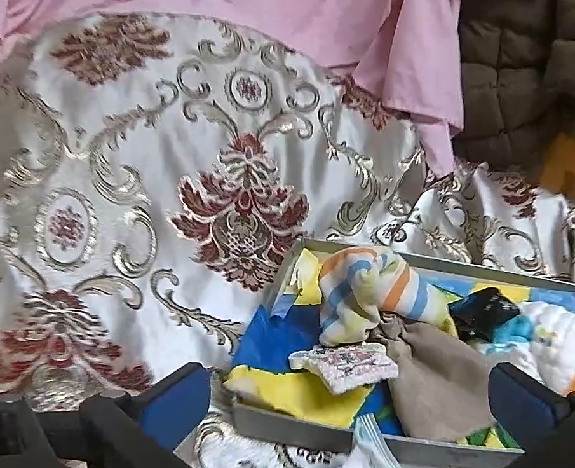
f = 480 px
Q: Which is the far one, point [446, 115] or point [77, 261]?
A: point [446, 115]
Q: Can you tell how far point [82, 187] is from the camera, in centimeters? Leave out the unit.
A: 45.1
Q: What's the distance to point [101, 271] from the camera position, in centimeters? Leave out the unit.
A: 42.7
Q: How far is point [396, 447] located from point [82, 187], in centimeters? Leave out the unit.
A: 37.4
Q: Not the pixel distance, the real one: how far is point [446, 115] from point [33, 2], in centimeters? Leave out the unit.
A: 77.4
